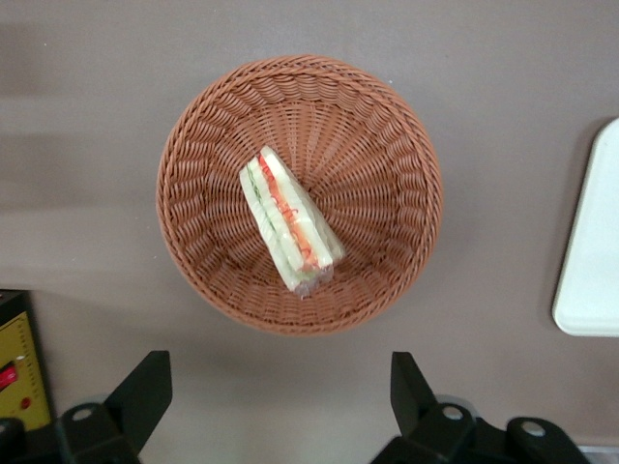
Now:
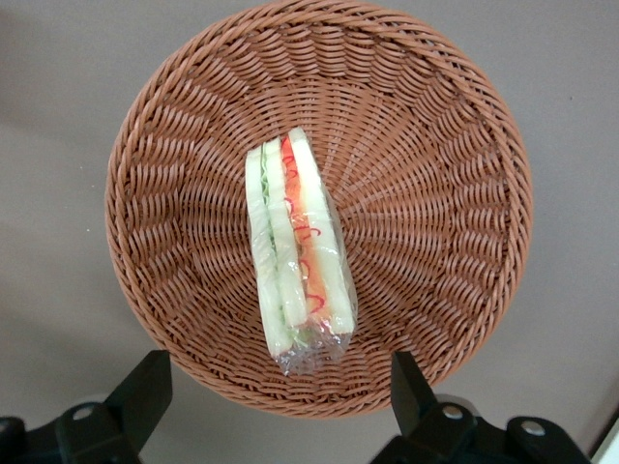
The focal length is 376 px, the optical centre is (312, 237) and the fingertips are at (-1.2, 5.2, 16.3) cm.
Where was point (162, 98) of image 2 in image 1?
[185, 136]
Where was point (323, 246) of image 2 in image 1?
[301, 219]
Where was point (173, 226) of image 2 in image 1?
[205, 214]
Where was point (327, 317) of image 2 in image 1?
[315, 259]
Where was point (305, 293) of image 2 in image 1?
[299, 249]
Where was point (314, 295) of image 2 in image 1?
[304, 248]
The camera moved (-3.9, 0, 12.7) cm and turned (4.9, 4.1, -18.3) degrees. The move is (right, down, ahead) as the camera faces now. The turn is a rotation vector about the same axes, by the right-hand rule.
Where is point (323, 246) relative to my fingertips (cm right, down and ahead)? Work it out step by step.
In image 1: (301, 219)
Lens distortion: small
Without the rotation = (301, 219) rotated by (-4.9, -4.1, 18.3) degrees = (276, 244)
Disparity in x = 276 − 323 = -47 px
Pixels from centre = 276 − 312 = -36 px
Depth = (focal length × move right − pixels from centre × move ahead) ÷ disparity = (376 × (-3.9) − (-36) × 12.7) ÷ (-47) = (-1466.4 − (-457.2)) ÷ (-47) = -1009.2 ÷ (-47) = 21.5 cm
Right of the camera = (x − centre x) × depth ÷ focal length = (323 − 312) × 21.5 ÷ 376 = 0.6 cm
Down from the camera = (y − centre y) × depth ÷ focal length = (246 − 237) × 21.5 ÷ 376 = 0.5 cm
From the fingertips = (right, down, depth) − fingertips = (0.6, 0.5, 21.5) − (-1.2, 5.2, 16.3) = (1.8, -4.7, 5.2) cm
Would closing now pinch that exact spot? no
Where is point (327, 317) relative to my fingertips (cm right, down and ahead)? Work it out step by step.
In image 1: (315, 259)
Lens distortion: small
Without the rotation = (315, 259) rotated by (-4.9, -4.1, 18.3) degrees = (276, 287)
Disparity in x = 276 − 327 = -51 px
Pixels from centre = 276 − 312 = -36 px
Depth = (focal length × move right − pixels from centre × move ahead) ÷ disparity = (376 × (-3.9) − (-36) × 12.7) ÷ (-51) = (-1466.4 − (-457.2)) ÷ (-51) = -1009.2 ÷ (-51) = 19.8 cm
Right of the camera = (x − centre x) × depth ÷ focal length = (327 − 312) × 19.8 ÷ 376 = 0.8 cm
Down from the camera = (y − centre y) × depth ÷ focal length = (317 − 237) × 19.8 ÷ 376 = 4.2 cm
From the fingertips = (right, down, depth) − fingertips = (0.8, 4.2, 19.8) − (-1.2, 5.2, 16.3) = (2.0, -1.0, 3.5) cm
Would closing now pinch that exact spot? no
